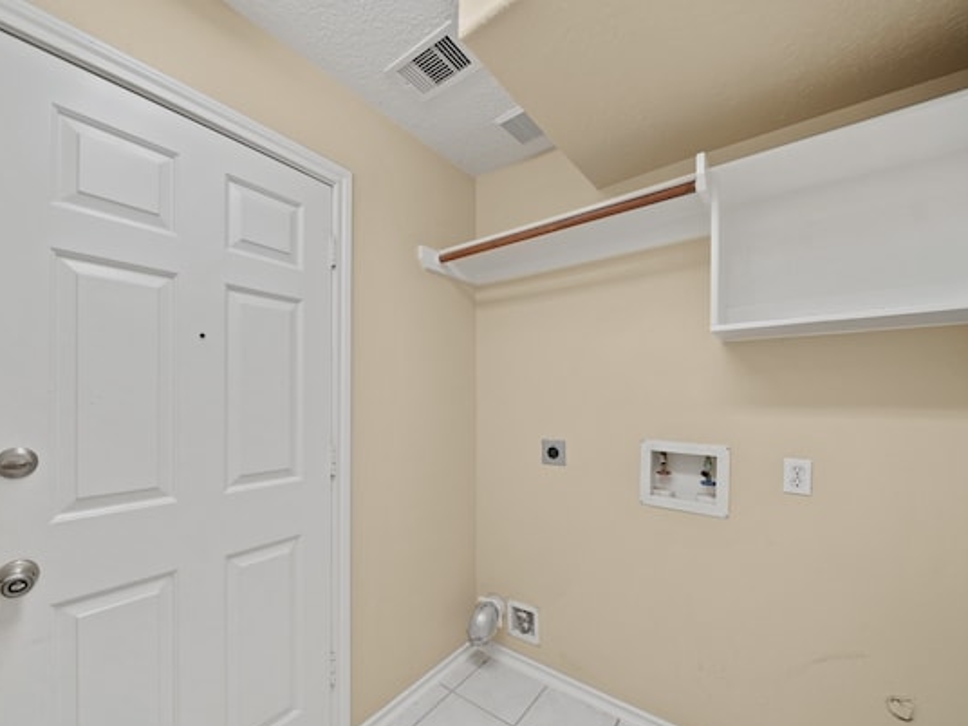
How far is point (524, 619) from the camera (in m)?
1.912
